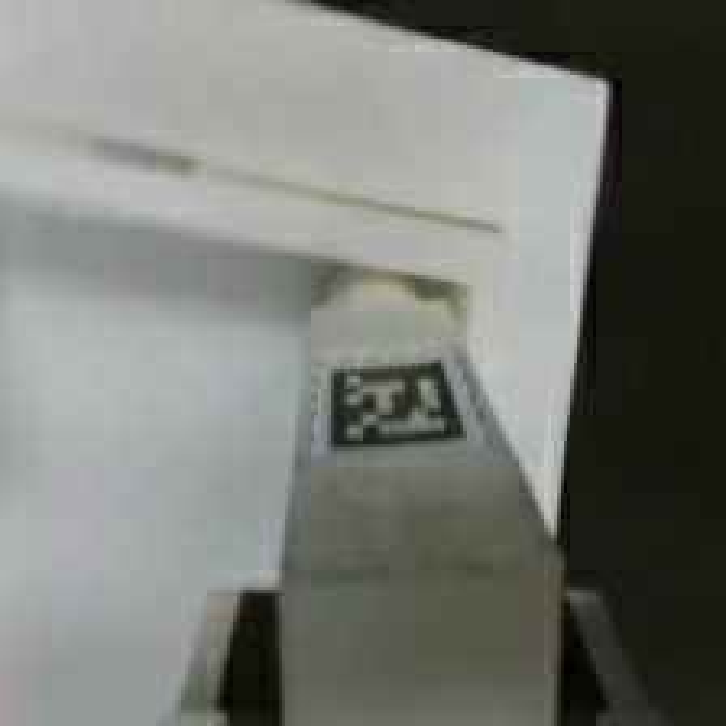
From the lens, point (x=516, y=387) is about 0.123 metres away.
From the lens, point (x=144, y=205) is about 0.112 metres away.
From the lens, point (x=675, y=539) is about 0.162 metres away.
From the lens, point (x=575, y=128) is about 0.116 metres away.
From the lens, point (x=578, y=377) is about 0.152 metres away.
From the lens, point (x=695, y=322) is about 0.153 metres away.
